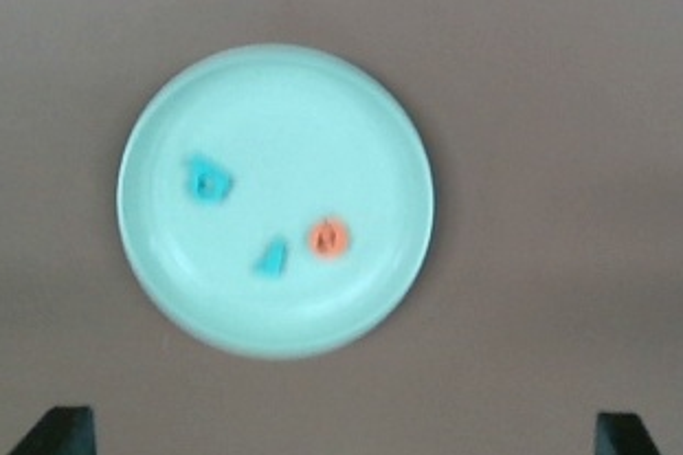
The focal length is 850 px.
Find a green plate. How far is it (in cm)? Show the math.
Position in the image: (275, 190)
Endpoints: (119, 201), (431, 201)
Size in the image = 431 - 119 = 312 px
Actual size ≈ 19.8 cm
Distance from the camera = focal length × actual size / size in the image = 850 × 19.8 / 312 = 53.9 cm
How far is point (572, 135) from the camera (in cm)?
55.3
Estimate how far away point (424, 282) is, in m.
0.569
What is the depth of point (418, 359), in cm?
57.8
